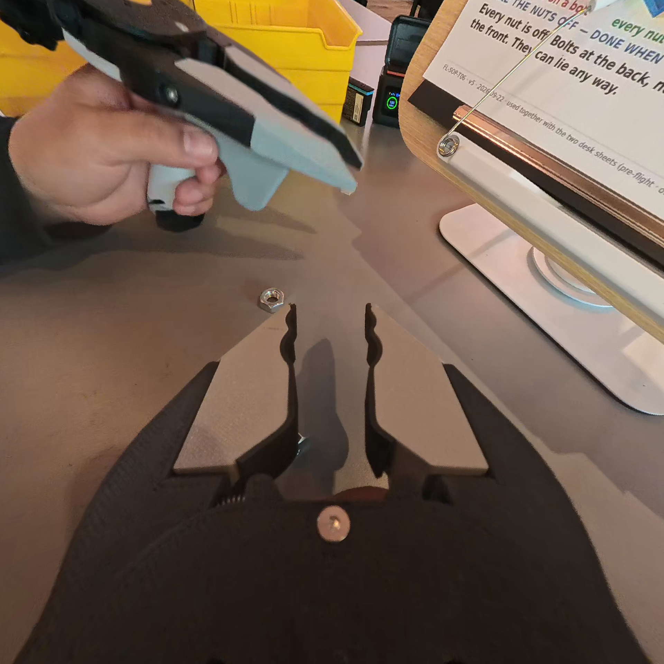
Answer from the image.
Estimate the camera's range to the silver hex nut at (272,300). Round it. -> Approximately 21 cm.
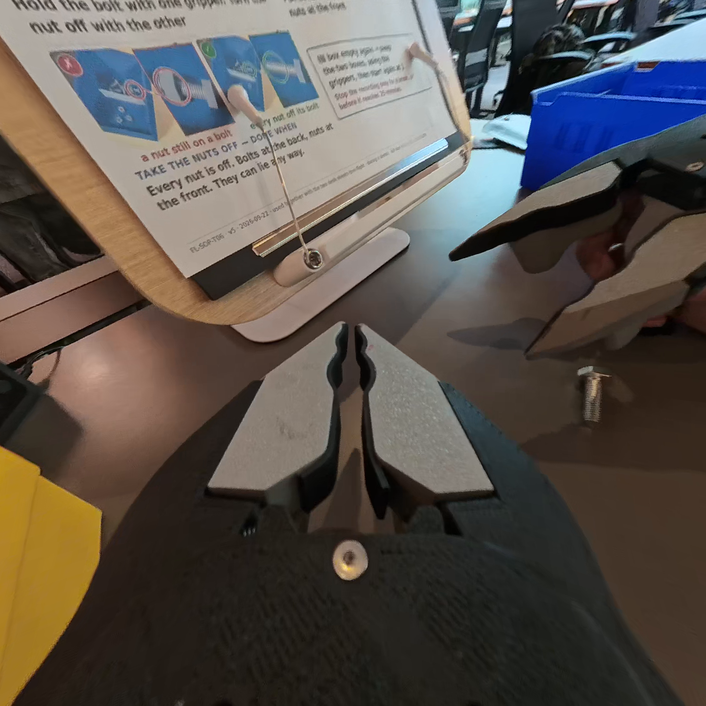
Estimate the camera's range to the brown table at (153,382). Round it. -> Approximately 24 cm.
